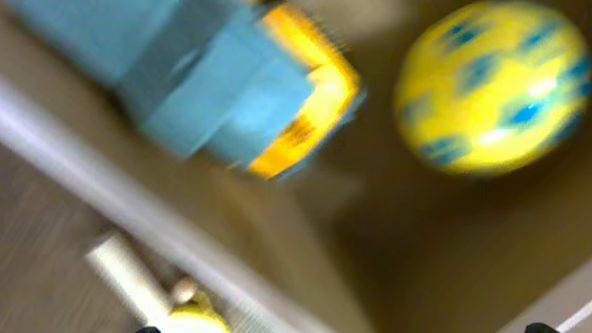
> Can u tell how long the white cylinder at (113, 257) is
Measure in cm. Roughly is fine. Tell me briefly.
Best guess, 5 cm.
